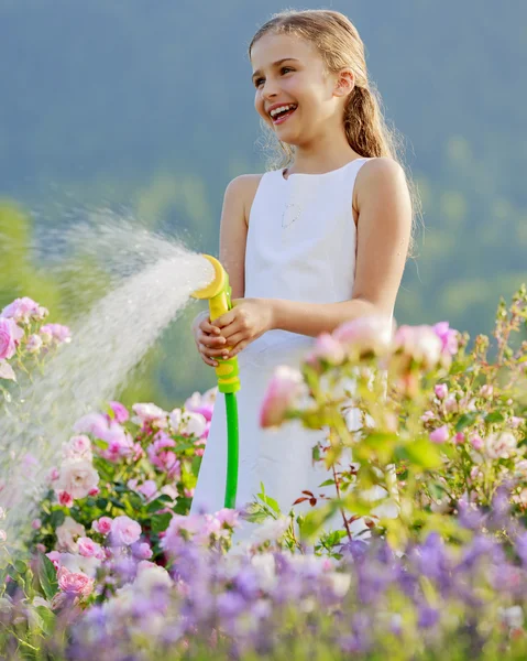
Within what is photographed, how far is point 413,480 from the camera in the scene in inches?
110

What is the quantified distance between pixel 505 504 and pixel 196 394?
14.6 ft

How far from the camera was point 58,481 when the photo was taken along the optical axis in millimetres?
6138

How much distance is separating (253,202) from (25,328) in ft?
3.63

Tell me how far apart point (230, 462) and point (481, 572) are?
200cm

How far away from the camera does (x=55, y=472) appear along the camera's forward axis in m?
6.29

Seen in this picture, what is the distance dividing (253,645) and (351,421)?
2.37 meters

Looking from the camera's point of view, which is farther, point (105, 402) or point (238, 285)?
point (105, 402)

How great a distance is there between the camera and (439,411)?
4.37 meters

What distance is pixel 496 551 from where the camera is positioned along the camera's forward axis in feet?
8.56

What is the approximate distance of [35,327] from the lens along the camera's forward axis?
616cm

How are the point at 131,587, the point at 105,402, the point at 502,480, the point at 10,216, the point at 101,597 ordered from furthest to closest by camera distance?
the point at 10,216
the point at 105,402
the point at 101,597
the point at 502,480
the point at 131,587

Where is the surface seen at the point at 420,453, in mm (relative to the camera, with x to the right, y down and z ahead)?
(205, 160, 2411)

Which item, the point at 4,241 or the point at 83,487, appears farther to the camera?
the point at 4,241

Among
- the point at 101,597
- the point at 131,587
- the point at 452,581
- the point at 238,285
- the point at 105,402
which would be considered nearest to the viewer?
the point at 452,581

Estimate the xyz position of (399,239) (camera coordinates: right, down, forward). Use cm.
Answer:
(36, -24, 486)

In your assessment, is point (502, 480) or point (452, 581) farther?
point (502, 480)

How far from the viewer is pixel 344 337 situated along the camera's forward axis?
2690mm

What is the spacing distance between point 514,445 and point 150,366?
3.20 meters

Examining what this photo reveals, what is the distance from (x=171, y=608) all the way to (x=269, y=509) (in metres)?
1.48

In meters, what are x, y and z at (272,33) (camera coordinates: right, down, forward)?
(0.02, -0.84, 5.21)

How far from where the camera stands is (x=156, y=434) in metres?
7.06

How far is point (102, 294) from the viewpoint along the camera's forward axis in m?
5.79
